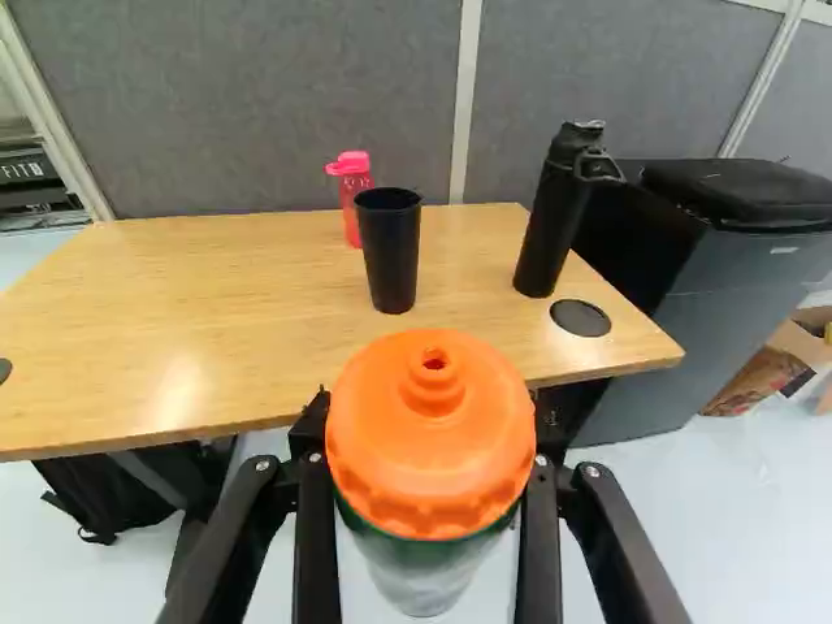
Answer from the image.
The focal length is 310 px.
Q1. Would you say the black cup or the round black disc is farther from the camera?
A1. The round black disc

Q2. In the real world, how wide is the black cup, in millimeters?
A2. 77 millimetres

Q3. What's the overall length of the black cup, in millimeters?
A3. 177 millimetres

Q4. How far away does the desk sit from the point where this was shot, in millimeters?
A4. 475 millimetres

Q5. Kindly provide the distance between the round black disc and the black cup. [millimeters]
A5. 320 millimetres

